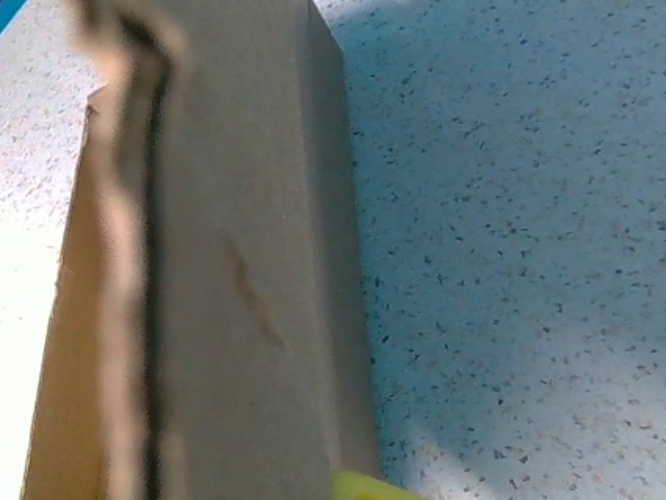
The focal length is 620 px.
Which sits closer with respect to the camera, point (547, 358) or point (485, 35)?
point (547, 358)

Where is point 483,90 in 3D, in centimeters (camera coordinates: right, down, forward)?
(7.6, -8.1, 31.7)

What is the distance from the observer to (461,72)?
32.8 centimetres

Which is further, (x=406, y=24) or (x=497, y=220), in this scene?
(x=406, y=24)

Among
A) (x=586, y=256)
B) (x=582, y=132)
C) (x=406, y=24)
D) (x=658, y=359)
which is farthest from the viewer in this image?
(x=406, y=24)

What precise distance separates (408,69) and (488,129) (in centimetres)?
6.6

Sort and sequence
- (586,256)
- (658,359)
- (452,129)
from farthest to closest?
(452,129)
(586,256)
(658,359)

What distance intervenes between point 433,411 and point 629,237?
0.355 feet

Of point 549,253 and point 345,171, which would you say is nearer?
point 549,253

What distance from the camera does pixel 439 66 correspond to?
1.103 ft

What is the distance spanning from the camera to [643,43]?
0.945ft

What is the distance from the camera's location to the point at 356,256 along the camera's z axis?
30.2 centimetres

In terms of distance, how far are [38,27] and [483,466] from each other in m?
0.555

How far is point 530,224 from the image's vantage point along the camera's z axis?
0.277 metres

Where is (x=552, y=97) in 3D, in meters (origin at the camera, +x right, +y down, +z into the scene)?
(0.104, -0.072, 0.298)

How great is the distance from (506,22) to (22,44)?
46.3cm

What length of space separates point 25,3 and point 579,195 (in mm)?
576

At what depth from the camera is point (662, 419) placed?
0.224 meters

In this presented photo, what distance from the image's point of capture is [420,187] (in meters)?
0.310

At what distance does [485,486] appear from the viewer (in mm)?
241

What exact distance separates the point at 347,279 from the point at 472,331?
6.0 cm

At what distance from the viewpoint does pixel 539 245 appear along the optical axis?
0.889 feet

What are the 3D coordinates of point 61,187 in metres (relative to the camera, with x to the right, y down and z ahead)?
(-0.203, -0.047, 0.452)
